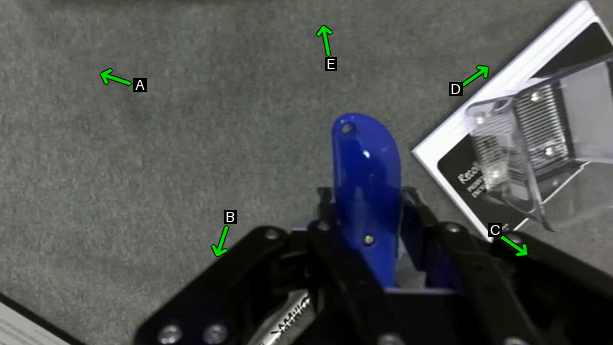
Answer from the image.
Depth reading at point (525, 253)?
0.111 metres
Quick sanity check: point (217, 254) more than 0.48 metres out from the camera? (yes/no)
No
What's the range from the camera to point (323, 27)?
0.300 metres
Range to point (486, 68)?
0.320 metres
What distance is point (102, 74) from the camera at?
0.286 metres
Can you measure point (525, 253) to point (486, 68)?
0.260 metres
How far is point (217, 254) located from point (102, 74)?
0.178 metres
